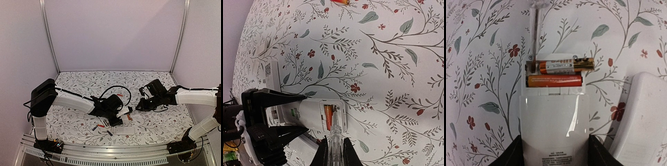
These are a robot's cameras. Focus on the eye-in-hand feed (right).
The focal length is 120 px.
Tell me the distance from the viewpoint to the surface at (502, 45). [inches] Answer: Estimated at 4.8 inches.
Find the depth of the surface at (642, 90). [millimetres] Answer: I'd estimate 82 millimetres.
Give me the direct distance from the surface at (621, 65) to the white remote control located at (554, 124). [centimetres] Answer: Approximately 8.3 centimetres.
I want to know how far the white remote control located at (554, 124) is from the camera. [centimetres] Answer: Roughly 8.4 centimetres from the viewpoint.
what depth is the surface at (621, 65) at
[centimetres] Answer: 10.3 centimetres or so.
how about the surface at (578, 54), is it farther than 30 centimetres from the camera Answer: Nope.
